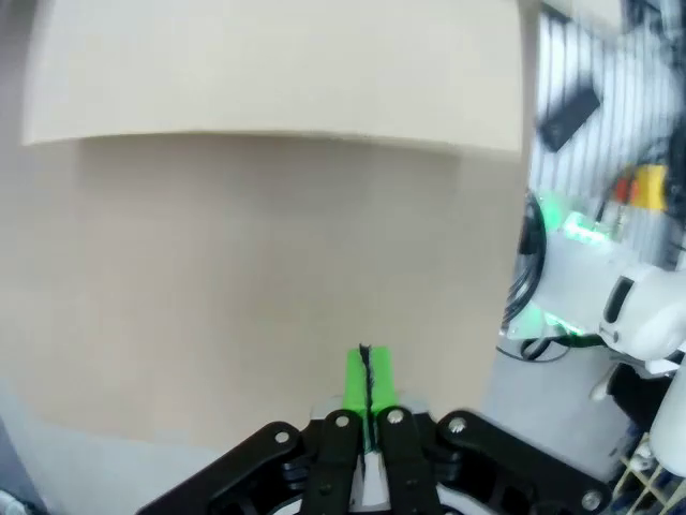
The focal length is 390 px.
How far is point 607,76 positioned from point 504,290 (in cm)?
44.6

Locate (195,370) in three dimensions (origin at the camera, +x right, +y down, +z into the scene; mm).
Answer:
(-150, 111, 370)

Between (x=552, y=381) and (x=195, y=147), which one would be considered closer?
(x=195, y=147)

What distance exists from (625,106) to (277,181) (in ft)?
2.012

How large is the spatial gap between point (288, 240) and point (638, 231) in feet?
2.107

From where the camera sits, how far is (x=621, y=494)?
6.358ft

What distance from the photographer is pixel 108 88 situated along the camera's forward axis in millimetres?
190

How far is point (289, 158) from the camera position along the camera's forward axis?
32.6 cm

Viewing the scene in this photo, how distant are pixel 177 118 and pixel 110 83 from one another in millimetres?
55

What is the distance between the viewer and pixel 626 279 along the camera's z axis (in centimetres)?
37.5

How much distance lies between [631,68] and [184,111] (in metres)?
0.722

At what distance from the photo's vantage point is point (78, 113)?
188 millimetres

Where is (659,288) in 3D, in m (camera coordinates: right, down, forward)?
(0.359, 0.029, 0.332)

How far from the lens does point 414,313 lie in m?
0.386

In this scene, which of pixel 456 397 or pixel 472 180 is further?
pixel 456 397

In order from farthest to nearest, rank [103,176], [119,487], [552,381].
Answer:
[552,381] > [119,487] > [103,176]

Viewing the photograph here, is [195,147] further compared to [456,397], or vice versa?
[456,397]

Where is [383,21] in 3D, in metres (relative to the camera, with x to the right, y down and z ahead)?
(0.026, -0.150, 0.209)

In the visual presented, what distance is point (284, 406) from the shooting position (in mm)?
396

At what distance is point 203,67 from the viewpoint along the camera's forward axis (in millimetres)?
197

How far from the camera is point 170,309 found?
0.348 metres

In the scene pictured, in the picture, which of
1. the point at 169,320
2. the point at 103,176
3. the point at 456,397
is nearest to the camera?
the point at 103,176

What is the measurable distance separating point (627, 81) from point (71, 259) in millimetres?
851
